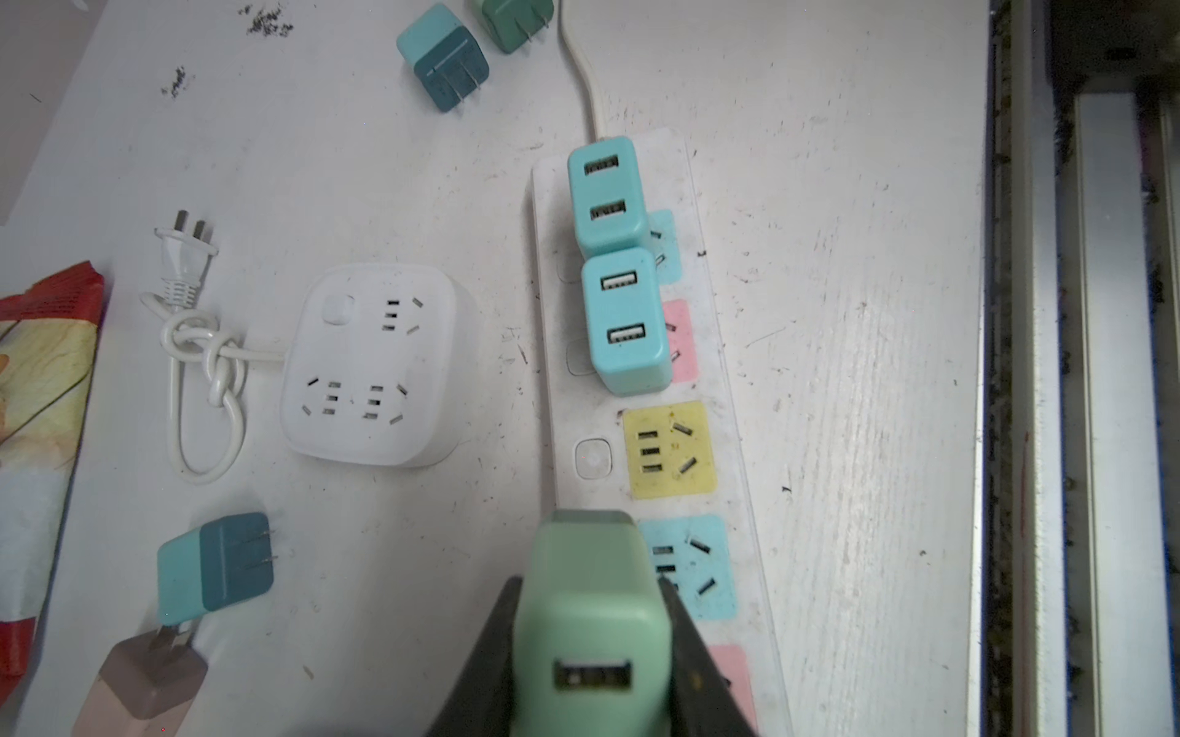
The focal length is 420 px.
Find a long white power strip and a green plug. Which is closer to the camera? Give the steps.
Long white power strip: pixel (587, 410), depth ≈ 18.0 cm
Green plug: pixel (592, 631), depth ≈ 6.5 cm
Comparison: 6.5 < 18.0
Closer to the camera: green plug
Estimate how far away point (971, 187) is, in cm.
19.3
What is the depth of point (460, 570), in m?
0.21
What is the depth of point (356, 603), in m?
0.22
